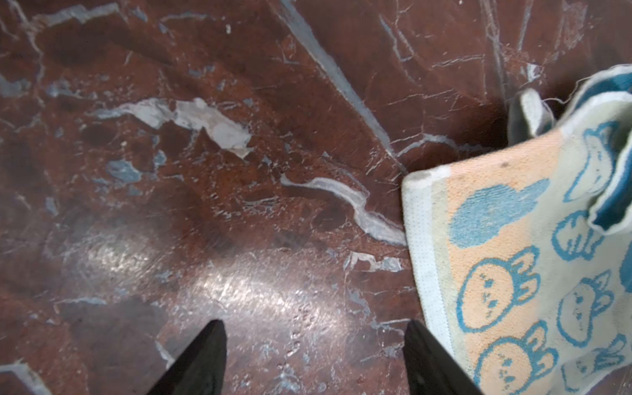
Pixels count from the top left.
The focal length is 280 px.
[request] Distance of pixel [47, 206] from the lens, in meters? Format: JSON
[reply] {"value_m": 0.103}
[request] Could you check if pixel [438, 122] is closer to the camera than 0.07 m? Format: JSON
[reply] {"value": false}
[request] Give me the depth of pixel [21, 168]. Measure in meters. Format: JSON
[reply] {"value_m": 0.098}
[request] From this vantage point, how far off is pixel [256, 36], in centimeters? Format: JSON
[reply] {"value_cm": 11.2}
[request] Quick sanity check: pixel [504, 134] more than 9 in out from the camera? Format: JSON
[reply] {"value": false}
